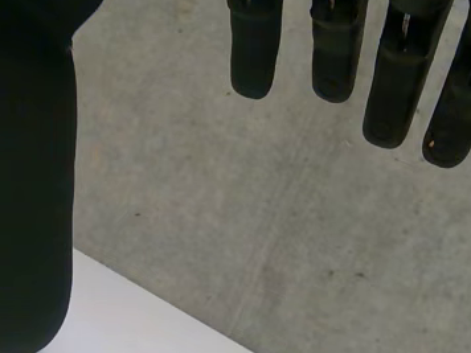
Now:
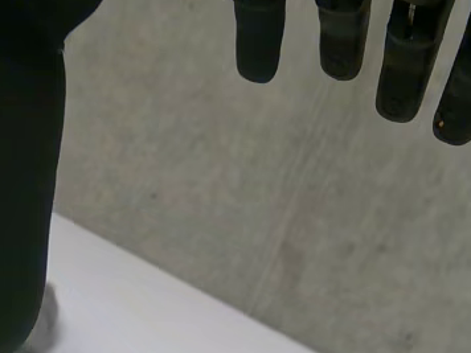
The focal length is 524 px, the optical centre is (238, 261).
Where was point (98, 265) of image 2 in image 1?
[79, 282]
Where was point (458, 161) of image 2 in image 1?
[435, 194]
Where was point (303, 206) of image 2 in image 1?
[285, 231]
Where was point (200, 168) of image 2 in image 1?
[184, 189]
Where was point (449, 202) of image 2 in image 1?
[426, 233]
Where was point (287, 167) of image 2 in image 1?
[270, 192]
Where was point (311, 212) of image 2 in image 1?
[292, 237]
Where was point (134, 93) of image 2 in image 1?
[122, 113]
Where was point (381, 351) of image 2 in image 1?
out of view
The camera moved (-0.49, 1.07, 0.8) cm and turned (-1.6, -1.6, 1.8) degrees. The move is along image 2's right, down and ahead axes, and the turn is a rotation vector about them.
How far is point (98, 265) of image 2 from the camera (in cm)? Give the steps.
Same point in image 1: (79, 282)
Lens distortion: small
With the camera's turn undone = (79, 282) rotated by (1.6, 1.6, -1.8) degrees = (95, 272)
Parallax in y = 272 - 265 = 7 px, too small to triangulate
Estimated depth: about 74.1 cm
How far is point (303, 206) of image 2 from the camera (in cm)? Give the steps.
Same point in image 1: (285, 231)
Lens distortion: small
With the camera's turn undone = (285, 231) rotated by (1.6, 1.6, -1.8) degrees = (299, 214)
Parallax in y = 214 - 206 = 8 px, too small to triangulate
Estimated depth: about 70.4 cm
